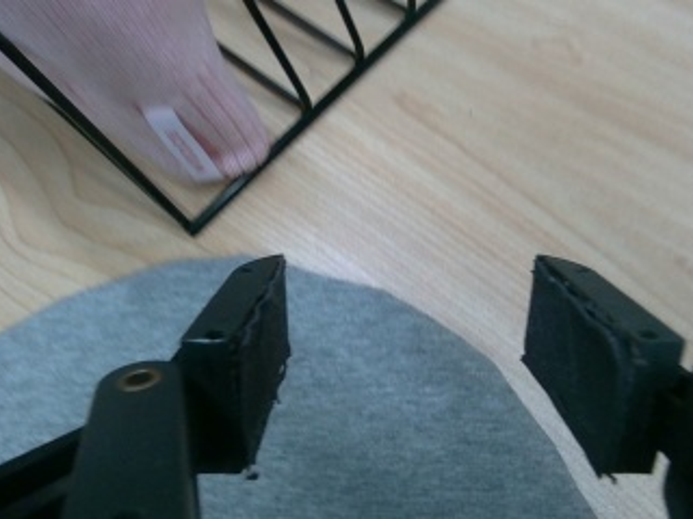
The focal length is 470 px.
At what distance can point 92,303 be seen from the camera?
15.8 centimetres

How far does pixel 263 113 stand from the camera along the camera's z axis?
18.3 centimetres

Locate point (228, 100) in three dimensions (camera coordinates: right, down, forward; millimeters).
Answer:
(-36, -49, 147)

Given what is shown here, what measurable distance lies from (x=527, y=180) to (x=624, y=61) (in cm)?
6.7

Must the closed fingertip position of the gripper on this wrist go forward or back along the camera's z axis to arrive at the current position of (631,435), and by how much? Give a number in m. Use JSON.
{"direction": "back", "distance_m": 0.042}

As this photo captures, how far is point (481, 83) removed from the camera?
0.179 meters

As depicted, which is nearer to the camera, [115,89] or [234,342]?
[234,342]

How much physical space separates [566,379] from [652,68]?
5.96 inches

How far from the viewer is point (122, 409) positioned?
6.2 cm

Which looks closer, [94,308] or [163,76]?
[163,76]

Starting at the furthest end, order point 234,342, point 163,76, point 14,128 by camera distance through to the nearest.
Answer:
point 14,128
point 163,76
point 234,342

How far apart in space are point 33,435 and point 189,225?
0.080 metres

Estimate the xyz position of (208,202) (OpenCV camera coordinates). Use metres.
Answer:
(-0.050, -0.021, 0.173)

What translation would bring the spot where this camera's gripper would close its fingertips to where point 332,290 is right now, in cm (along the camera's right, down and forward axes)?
(-1.9, 0.1, 3.7)

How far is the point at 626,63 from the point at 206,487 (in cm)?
20.9

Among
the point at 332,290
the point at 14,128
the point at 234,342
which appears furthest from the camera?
the point at 14,128

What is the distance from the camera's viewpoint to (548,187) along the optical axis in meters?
0.161

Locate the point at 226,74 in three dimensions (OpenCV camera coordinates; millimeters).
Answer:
(-37, -57, 145)

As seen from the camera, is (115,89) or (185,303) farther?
(185,303)

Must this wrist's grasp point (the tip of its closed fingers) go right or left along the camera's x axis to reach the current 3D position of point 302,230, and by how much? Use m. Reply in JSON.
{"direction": "left", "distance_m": 0.030}

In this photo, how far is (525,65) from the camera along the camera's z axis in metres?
0.180

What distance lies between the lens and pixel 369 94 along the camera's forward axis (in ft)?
0.599

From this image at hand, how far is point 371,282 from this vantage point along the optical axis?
6.18 inches

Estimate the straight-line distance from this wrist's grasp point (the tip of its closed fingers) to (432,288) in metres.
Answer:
0.044

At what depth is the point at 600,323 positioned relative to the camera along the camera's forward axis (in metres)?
0.074

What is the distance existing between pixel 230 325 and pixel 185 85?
8.8 cm

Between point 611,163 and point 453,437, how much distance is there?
11.1cm
